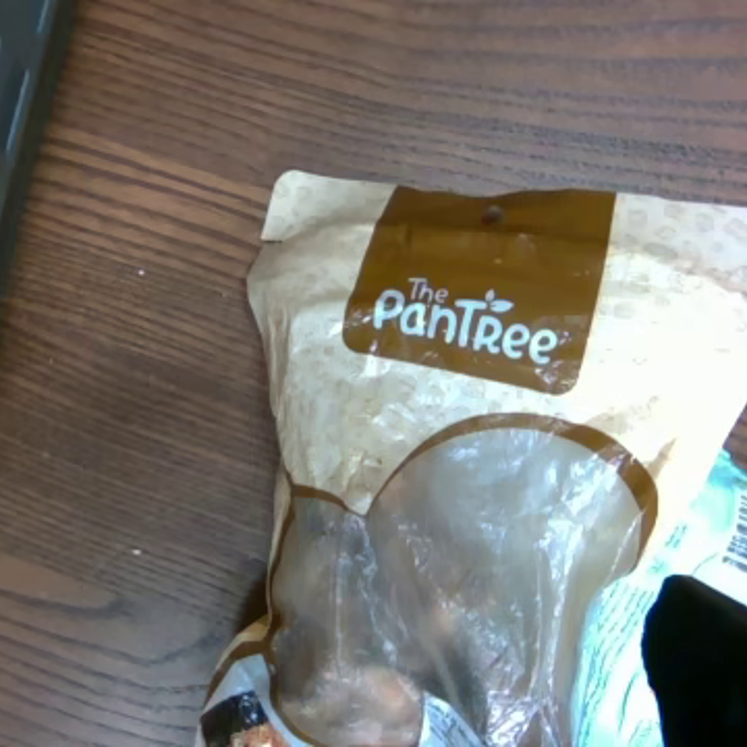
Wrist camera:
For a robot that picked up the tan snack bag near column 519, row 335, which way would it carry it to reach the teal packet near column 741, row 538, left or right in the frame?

right

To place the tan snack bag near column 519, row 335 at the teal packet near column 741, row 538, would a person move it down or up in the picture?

down

